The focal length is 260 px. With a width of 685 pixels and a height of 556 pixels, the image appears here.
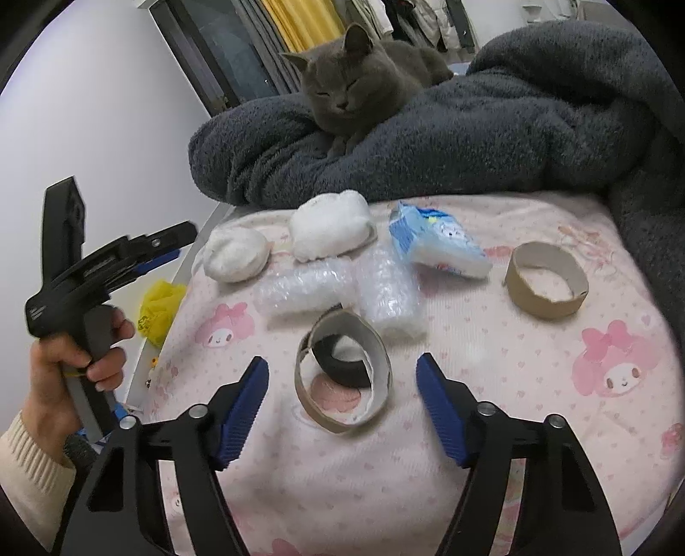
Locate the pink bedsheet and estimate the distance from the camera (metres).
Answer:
(548,378), 0.095 metres

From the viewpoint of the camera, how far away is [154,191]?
1.154m

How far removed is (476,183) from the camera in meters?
0.200

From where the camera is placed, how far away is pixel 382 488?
0.089 metres

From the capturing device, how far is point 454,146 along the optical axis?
0.610ft

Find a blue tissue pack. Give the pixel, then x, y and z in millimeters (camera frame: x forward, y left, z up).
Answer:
(437, 242), at (135, -52, 25)

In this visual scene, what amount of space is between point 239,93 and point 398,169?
241.1cm

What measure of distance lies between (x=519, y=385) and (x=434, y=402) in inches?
2.02

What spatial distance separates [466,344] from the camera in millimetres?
126

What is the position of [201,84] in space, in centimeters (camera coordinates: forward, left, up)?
(155.7, 124.4, 181.3)

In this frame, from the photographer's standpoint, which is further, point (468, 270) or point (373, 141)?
point (373, 141)

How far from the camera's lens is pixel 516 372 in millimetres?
105

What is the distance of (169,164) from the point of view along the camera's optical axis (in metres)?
1.291

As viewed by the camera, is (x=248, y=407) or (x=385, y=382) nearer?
(x=248, y=407)

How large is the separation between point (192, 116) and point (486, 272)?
233.3cm

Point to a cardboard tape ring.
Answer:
(343, 377)

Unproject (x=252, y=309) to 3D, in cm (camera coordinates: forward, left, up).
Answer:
(20.3, 7.1, -1.7)

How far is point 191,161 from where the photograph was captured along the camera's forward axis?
0.311 m

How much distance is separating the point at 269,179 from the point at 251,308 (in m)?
0.180

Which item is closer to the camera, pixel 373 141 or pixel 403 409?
pixel 403 409
